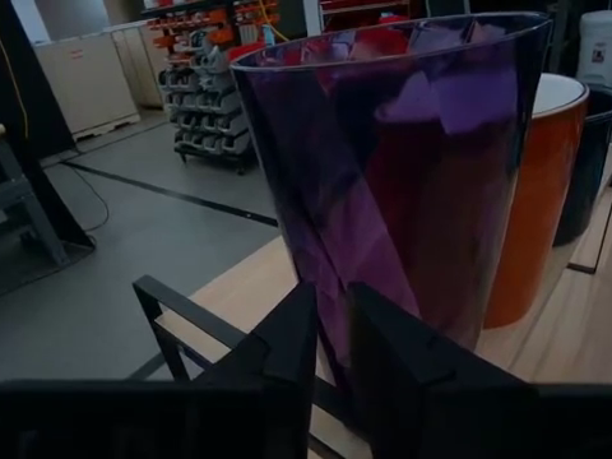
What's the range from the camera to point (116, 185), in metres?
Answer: 3.198 meters.
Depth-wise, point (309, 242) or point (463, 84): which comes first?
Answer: Point (463, 84).
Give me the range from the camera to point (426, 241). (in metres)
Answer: 0.117 meters.
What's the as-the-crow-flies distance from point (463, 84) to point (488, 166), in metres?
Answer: 0.026 meters.
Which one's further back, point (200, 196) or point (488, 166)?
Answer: Point (200, 196).
